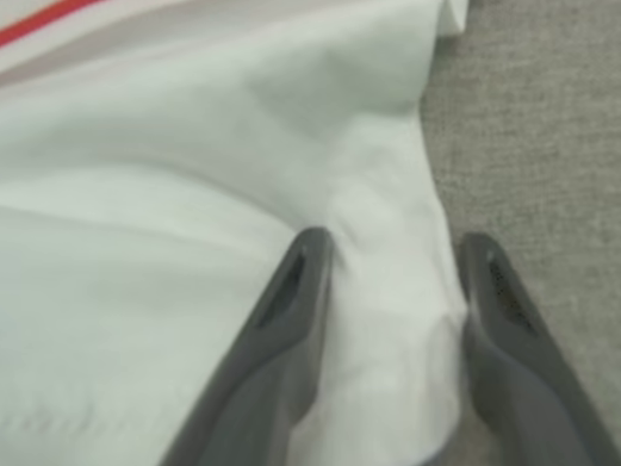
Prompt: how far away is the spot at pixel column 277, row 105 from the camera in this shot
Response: It's about 10.0 cm away.

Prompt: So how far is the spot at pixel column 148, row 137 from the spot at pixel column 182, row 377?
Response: Roughly 3.9 cm.

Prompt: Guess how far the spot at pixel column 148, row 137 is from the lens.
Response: Its depth is about 10.1 cm.

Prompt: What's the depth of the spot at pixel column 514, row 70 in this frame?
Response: I'd estimate 9.9 cm.

